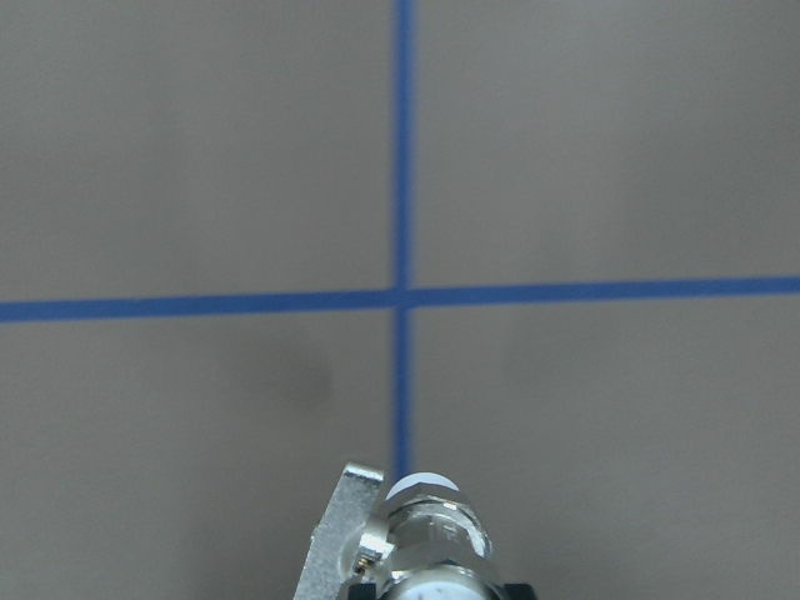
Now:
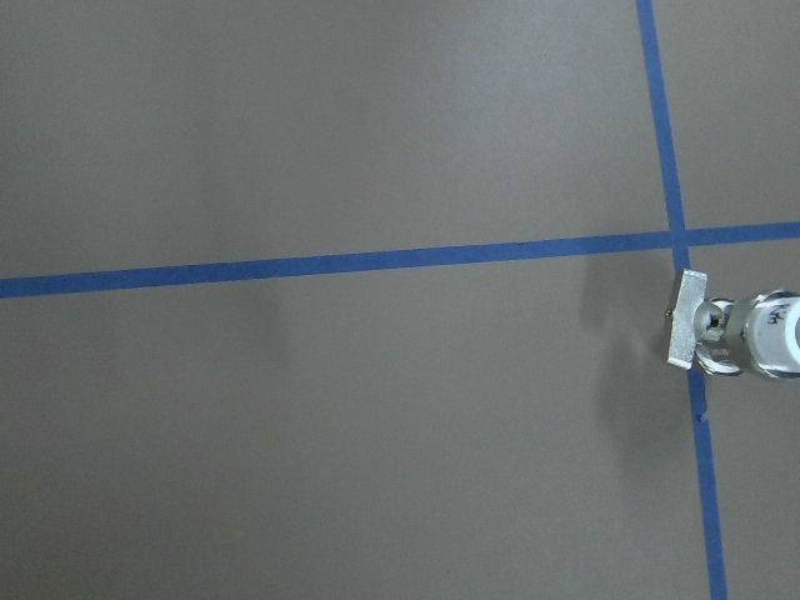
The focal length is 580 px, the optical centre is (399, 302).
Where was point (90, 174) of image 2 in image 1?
[486, 189]
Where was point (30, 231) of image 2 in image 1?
[429, 244]
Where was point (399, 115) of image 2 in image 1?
[771, 143]
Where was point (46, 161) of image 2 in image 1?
[445, 175]
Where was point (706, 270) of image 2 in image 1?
out of view
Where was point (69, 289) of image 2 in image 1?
[463, 301]
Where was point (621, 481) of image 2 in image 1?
out of view
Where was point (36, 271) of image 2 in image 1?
[434, 283]
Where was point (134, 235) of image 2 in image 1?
[524, 252]
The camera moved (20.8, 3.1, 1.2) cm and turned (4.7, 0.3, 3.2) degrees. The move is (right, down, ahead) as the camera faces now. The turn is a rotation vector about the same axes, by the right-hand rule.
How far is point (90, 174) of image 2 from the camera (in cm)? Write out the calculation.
Match in image 1: (486, 189)
Lens distortion: small
Without the rotation = (486, 189) rotated by (-4.7, -0.3, -3.2) degrees = (477, 233)
Disparity in x = 477 − 90 = 387 px
Pixels from centre = 477 − 399 = 78 px
Depth = (focal length × move right − pixels from centre × move ahead) / disparity = (580 × 20.8 − 78 × 1.2) / 387 = (12064 − 93.6) / 387 = 11970.4 / 387 = 30.9 cm
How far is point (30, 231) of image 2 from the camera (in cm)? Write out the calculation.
Match in image 1: (429, 244)
Lens distortion: small
Without the rotation = (429, 244) rotated by (-4.7, -0.3, -3.2) degrees = (424, 290)
Disparity in x = 424 − 30 = 394 px
Pixels from centre = 424 − 399 = 25 px
Depth = (focal length × move right − pixels from centre × move ahead) / disparity = (580 × 20.8 − 25 × 1.2) / 394 = (12064 − 30) / 394 = 12034 / 394 = 30.5 cm
